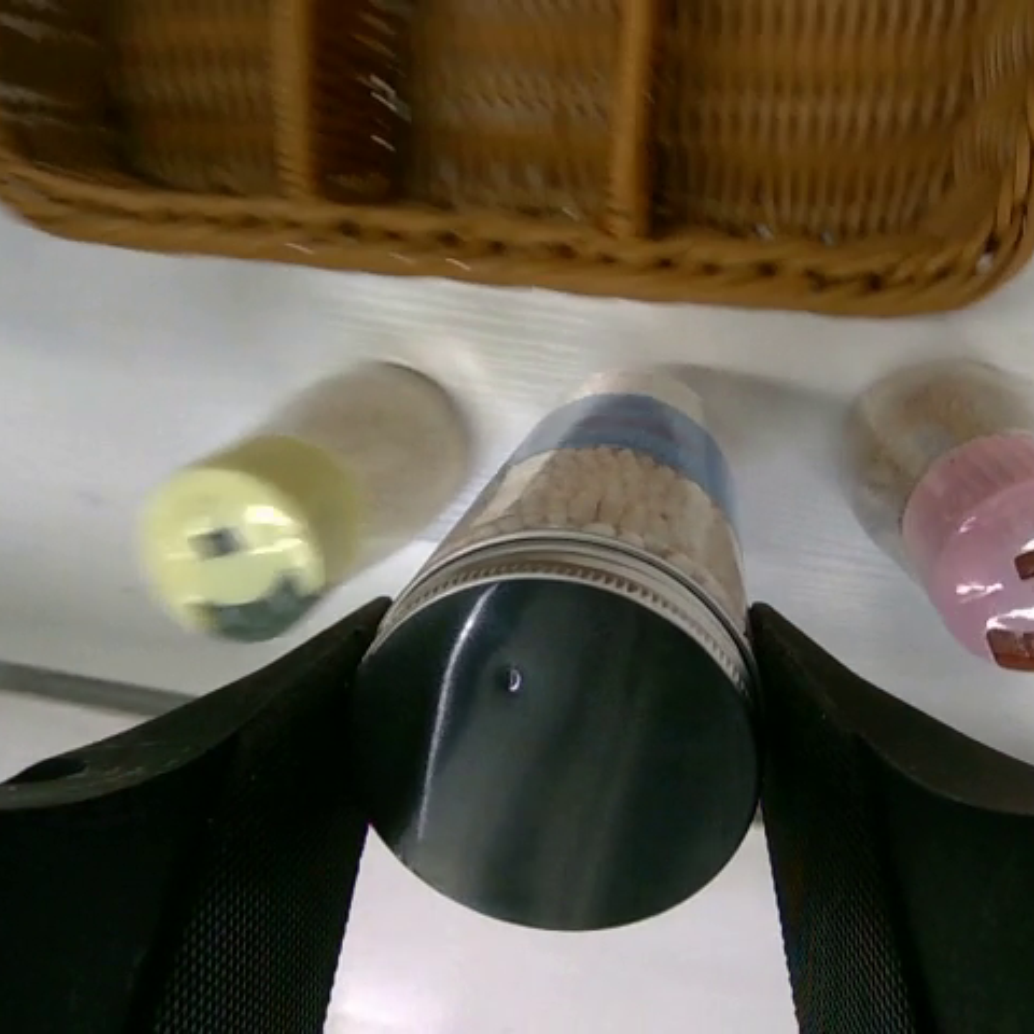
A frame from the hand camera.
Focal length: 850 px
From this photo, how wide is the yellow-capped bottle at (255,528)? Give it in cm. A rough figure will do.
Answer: Around 5 centimeters.
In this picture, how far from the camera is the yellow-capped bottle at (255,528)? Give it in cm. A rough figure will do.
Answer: Around 20 centimeters.
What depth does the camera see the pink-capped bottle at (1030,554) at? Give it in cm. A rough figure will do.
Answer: Around 18 centimeters.
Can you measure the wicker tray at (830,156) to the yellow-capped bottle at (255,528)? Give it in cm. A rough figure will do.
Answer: Around 19 centimeters.
